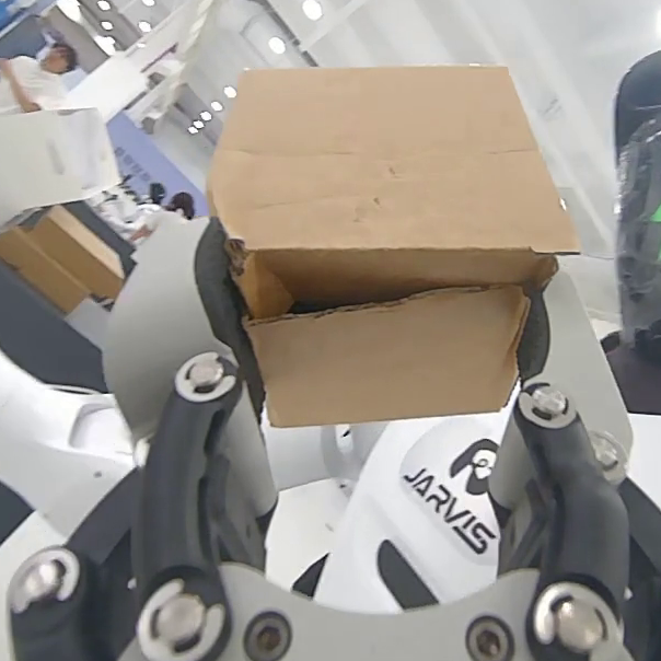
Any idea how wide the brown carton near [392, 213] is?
7.2 cm
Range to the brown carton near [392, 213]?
11.3 cm
